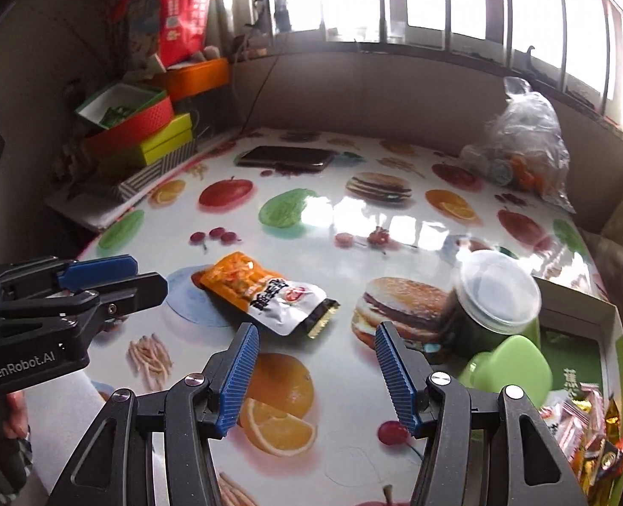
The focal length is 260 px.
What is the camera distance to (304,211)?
1.051ft

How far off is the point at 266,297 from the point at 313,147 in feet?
1.244

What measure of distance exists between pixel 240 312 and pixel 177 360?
0.070 meters

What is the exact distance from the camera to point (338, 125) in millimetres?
566

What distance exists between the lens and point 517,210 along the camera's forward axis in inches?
12.39

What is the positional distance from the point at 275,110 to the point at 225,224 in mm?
429

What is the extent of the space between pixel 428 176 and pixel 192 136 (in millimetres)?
505

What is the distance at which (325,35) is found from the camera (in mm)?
455

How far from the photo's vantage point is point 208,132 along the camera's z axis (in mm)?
606

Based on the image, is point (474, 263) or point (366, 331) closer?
point (474, 263)

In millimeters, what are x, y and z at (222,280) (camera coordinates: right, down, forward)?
(-82, 25, 230)

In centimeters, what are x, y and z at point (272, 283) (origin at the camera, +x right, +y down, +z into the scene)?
(-3.2, 2.5, 21.5)

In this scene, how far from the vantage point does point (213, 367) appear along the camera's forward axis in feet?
0.277

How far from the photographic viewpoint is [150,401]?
6.5cm

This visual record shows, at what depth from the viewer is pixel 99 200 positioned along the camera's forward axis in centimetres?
44.2

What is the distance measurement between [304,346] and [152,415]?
14.1 centimetres

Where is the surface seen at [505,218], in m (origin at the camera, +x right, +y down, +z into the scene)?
(0.279, -0.053, 0.301)

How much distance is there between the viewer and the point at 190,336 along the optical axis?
0.200 m

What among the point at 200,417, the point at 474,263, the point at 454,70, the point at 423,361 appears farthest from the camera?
the point at 454,70

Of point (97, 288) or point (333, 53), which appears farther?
point (333, 53)

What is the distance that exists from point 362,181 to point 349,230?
12.1 cm

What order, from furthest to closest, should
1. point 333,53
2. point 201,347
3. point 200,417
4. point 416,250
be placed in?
point 333,53
point 416,250
point 201,347
point 200,417
